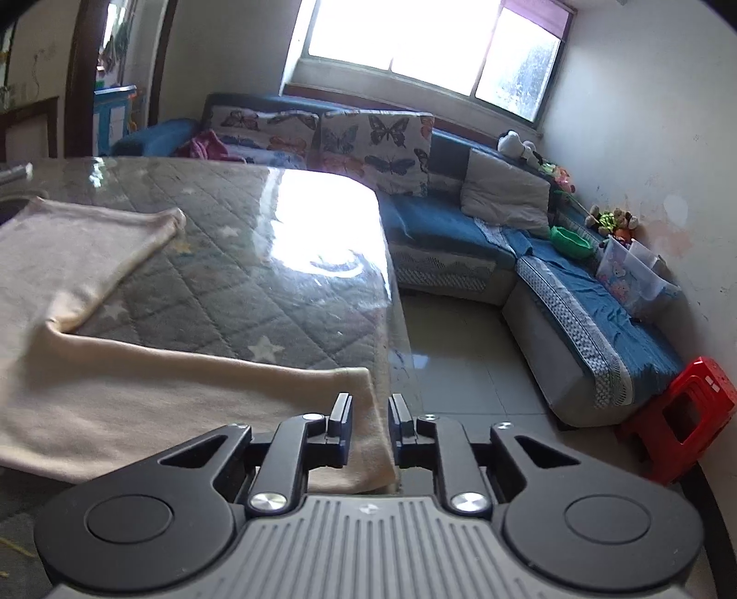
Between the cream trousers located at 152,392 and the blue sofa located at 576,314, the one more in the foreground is the cream trousers.
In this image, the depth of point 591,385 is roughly 1005 mm.
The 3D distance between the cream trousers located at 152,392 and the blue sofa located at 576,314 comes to 1372 mm.
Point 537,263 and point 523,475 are 1594 mm apart.
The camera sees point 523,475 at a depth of 62 mm.
